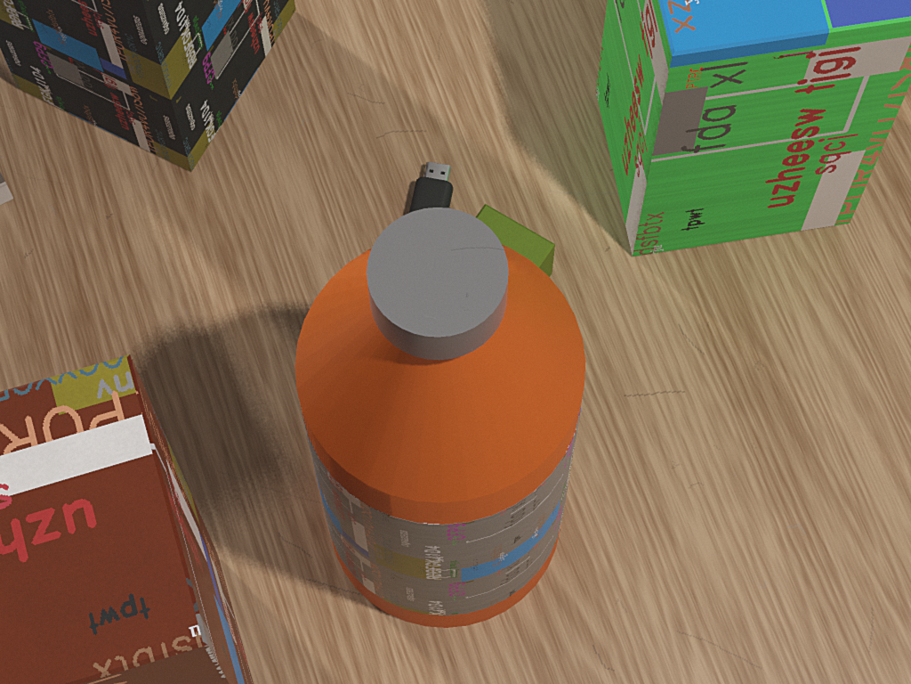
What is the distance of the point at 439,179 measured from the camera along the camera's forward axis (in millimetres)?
596

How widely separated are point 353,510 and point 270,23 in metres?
0.205

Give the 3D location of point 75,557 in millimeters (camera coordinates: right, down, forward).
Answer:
(-79, 44, 393)

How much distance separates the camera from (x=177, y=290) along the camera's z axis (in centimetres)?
59.1

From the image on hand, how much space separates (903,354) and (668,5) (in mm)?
155

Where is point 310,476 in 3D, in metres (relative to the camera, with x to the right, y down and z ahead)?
(-0.043, 0.040, 0.568)

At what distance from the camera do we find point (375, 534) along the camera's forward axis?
47.7 centimetres

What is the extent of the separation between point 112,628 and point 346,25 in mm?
291

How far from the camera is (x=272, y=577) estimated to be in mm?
557

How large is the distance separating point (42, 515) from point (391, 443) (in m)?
0.080

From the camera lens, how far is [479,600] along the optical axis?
52.7 centimetres

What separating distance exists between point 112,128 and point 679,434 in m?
0.204

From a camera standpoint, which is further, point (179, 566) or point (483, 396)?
point (483, 396)

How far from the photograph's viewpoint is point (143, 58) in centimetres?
54.6

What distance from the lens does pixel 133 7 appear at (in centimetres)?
51.9

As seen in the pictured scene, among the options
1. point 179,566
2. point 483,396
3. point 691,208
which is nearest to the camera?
point 179,566

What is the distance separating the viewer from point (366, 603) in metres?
0.554

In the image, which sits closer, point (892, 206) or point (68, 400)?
point (68, 400)

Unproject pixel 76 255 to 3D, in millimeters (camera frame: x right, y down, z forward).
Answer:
(-119, -27, 596)

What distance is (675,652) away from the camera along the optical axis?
54.8cm

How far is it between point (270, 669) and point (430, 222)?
0.191 meters

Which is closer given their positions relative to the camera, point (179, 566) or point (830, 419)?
point (179, 566)

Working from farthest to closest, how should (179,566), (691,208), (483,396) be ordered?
1. (691,208)
2. (483,396)
3. (179,566)
